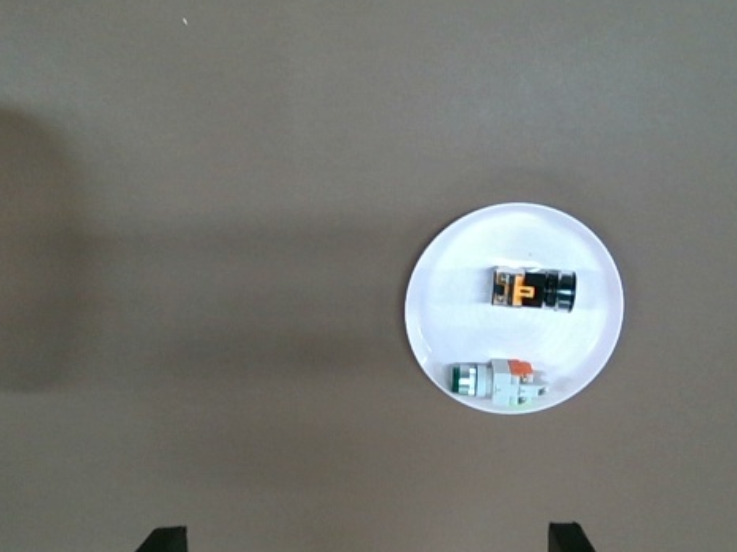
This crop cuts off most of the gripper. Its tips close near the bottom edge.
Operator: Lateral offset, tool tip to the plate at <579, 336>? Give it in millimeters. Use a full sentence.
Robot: The off-center distance of the plate at <579, 336> from the gripper centerline is 164 mm to the right.
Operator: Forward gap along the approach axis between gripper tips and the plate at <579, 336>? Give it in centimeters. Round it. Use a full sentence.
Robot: Along the tool axis, the plate at <579, 336> sits beyond the tool tip by 37 cm.
